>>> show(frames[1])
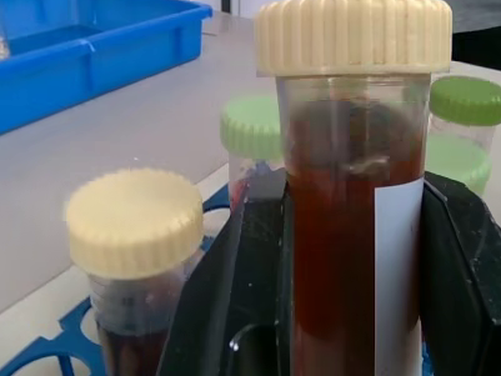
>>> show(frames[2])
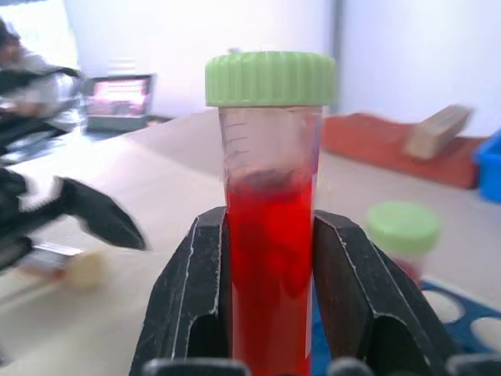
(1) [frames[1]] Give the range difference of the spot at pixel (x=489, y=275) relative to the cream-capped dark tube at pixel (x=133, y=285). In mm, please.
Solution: -66
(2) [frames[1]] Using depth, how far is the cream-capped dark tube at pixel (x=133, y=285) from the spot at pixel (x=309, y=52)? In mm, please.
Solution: 79
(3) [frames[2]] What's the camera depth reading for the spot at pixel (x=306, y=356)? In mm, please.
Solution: 102
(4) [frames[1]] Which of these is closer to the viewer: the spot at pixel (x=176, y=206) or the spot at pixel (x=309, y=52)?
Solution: spot at pixel (x=309, y=52)
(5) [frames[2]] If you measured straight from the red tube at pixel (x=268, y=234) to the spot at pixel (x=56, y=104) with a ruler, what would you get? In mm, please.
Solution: 186
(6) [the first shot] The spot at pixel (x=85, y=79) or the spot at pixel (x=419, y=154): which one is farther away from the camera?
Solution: spot at pixel (x=85, y=79)
